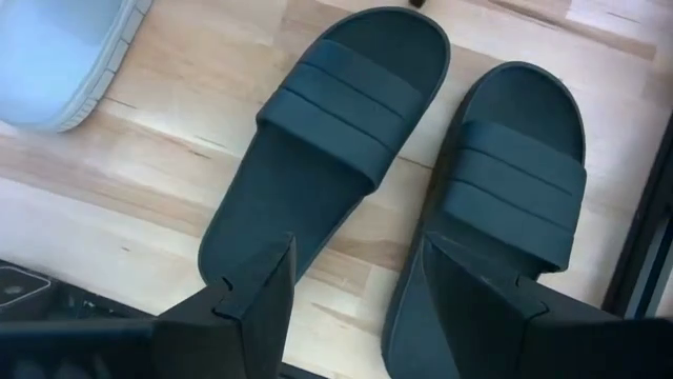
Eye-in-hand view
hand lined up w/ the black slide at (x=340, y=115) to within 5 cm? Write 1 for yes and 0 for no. 1
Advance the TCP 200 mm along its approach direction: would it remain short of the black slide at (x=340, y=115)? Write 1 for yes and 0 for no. 0
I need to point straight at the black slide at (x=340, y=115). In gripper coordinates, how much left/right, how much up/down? 0.8 cm to the left / 2.5 cm up
